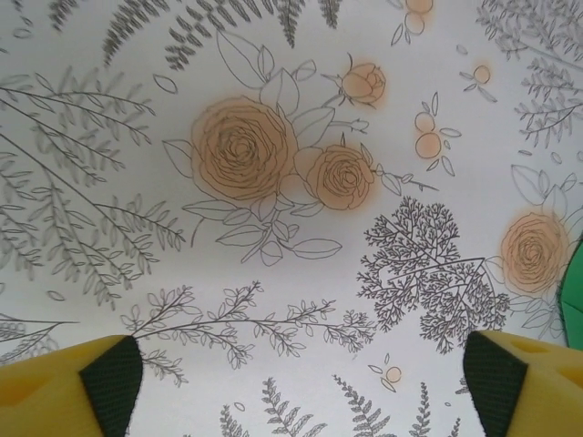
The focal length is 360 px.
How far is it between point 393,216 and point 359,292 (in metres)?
0.036

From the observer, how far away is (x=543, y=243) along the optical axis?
17.3 cm

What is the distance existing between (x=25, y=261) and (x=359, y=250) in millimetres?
123

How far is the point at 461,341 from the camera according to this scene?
165mm

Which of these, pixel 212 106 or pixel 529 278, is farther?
pixel 529 278

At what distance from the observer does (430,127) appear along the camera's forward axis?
0.154 m

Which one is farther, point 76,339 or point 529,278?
point 529,278

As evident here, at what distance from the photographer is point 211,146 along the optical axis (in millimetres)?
133

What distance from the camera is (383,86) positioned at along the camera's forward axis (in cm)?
14.8

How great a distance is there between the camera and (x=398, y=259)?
0.506 feet

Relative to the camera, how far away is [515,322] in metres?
0.171

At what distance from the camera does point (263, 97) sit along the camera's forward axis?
0.137 meters

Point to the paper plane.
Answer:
(573, 291)

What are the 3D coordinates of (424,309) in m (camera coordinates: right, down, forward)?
(0.058, 0.040, 0.159)

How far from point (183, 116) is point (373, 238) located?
90 mm

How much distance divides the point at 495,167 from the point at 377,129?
0.062 meters

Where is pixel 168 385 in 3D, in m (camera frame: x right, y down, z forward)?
(-0.048, 0.063, 0.134)

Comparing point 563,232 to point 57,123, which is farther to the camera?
point 563,232
